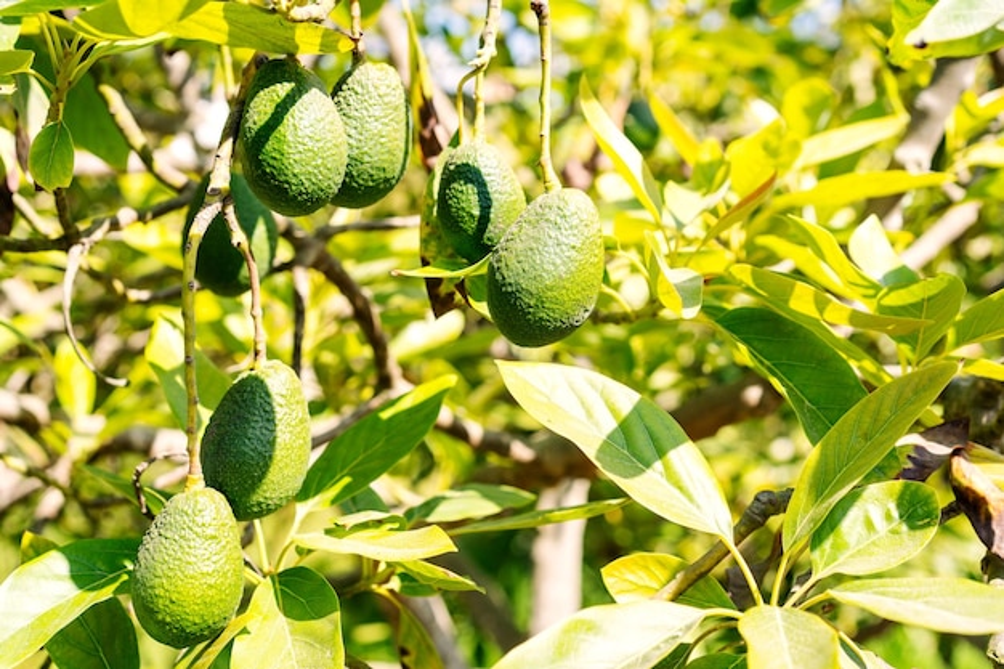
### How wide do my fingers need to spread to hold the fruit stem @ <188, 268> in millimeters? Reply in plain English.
Around 6 mm, I'd say.

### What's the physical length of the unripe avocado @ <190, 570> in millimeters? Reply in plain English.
Estimated 95 mm.

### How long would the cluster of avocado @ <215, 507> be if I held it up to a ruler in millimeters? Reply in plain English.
Around 180 mm long.

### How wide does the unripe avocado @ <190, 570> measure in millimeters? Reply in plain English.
Something like 63 mm.

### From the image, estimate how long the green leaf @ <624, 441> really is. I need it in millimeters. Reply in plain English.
Around 183 mm, longest side.

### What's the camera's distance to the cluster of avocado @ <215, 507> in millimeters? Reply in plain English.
972 mm.

